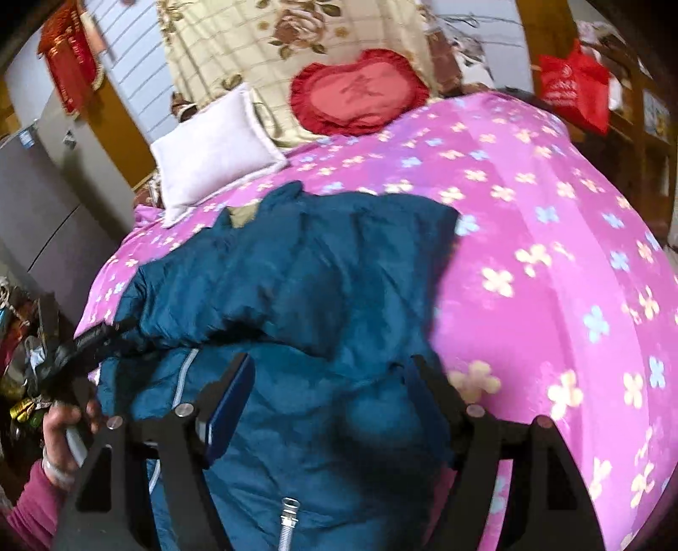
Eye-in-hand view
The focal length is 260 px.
Q1. How far is the white pillow located at (x=212, y=148) to the grey zipper strip located at (x=182, y=378)?
[A] 209.0 centimeters
[B] 66.3 centimeters
[C] 142.5 centimeters
[D] 97.2 centimeters
A1. B

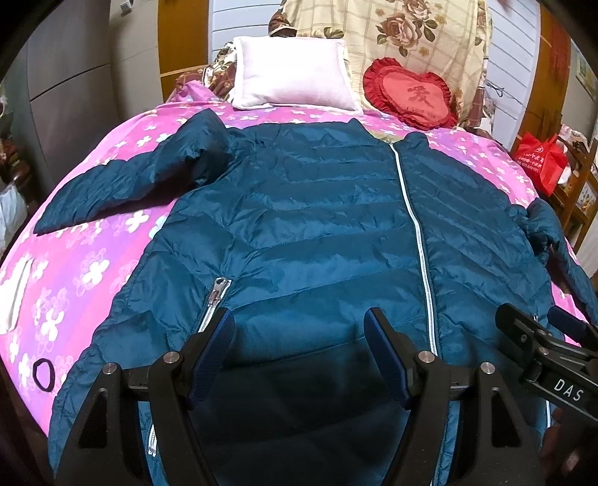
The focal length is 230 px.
Q2. How far is pixel (x=200, y=121) to the pocket zip located at (x=219, y=294)?
[A] 11.0 centimeters
[B] 24.3 centimeters
A2. B

